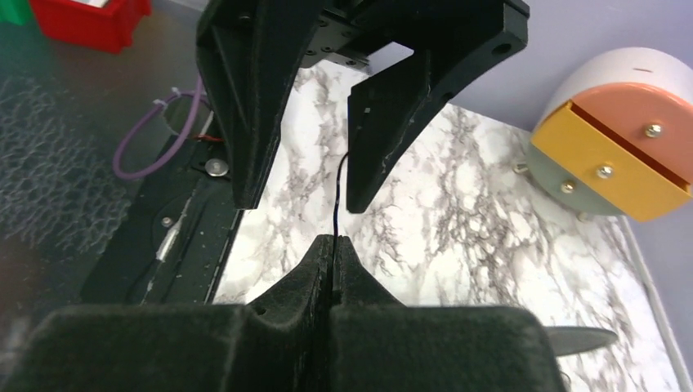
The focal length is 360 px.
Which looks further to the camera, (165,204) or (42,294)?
(165,204)

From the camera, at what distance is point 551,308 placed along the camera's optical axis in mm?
547

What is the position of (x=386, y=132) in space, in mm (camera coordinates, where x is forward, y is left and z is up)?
(182, -19, 34)

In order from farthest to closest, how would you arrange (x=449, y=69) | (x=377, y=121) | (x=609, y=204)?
(x=609, y=204) > (x=377, y=121) > (x=449, y=69)

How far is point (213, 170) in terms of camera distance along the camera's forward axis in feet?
1.609

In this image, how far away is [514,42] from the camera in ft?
0.465

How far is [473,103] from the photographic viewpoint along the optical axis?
795mm

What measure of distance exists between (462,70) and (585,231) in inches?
26.04

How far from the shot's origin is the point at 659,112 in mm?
496

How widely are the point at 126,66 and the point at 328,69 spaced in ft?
1.128

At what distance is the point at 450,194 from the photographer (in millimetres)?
611

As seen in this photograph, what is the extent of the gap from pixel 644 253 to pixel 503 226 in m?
0.324

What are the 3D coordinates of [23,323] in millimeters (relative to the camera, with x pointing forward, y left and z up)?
(345, 320, -124)

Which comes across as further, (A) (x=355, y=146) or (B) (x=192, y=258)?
(B) (x=192, y=258)

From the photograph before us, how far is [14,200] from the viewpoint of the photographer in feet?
1.316

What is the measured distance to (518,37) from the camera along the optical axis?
14.0 centimetres

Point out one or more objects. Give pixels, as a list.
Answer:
- black strand (337, 193)

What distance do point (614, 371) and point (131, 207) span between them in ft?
2.348
